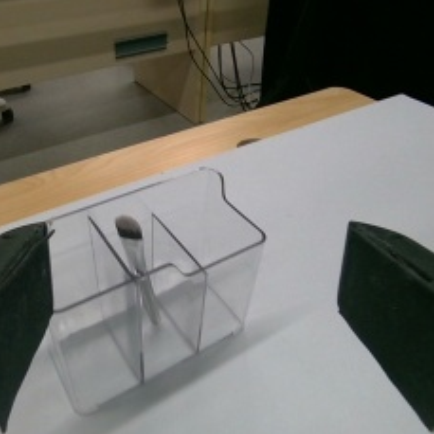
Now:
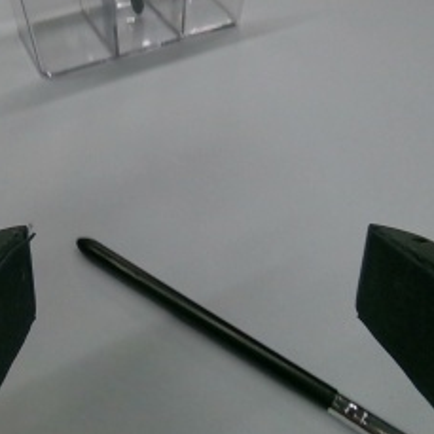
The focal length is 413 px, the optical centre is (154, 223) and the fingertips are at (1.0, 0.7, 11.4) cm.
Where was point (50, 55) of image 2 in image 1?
[81, 385]
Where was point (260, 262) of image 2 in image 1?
out of view
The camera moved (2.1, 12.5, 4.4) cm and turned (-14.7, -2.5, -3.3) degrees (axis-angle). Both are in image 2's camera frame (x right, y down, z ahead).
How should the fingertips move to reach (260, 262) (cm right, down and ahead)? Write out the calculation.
Match in image 1: out of view, so can't triangulate
Depth by eye ~ 15.8 cm
Right of the camera = (x - centre x) * depth / focal length = (260 - 154) * 15.8 / 413 = 4.1 cm
Down from the camera = (y - centre y) * depth / focal length = (262 - 223) * 15.8 / 413 = 1.5 cm
Offset = (right, down, depth) - fingertips = (4.1, 1.5, 15.8) - (1.0, 0.7, 11.4) = (3.1, 0.8, 4.4) cm
Would the fingertips close on that exact spot? no
